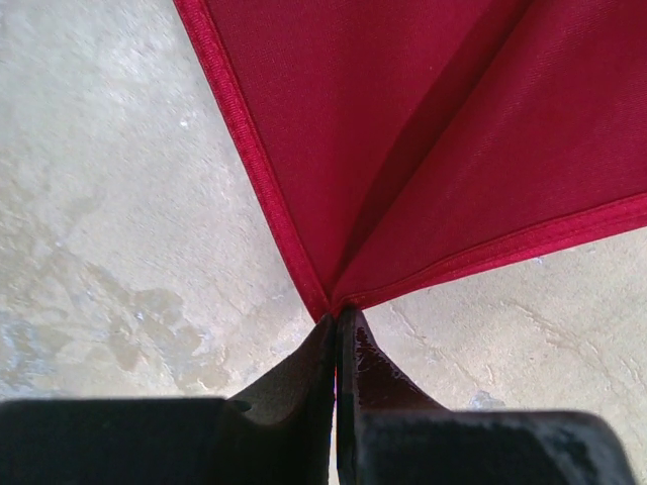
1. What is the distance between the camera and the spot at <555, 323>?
17.8 cm
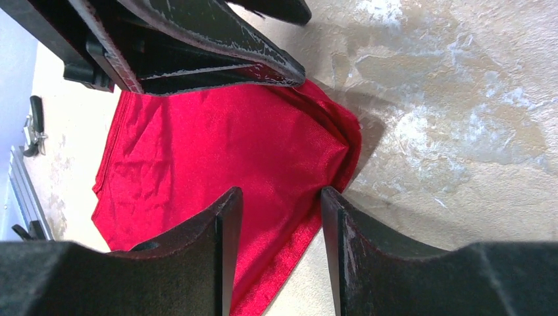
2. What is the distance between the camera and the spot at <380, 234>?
8.5 cm
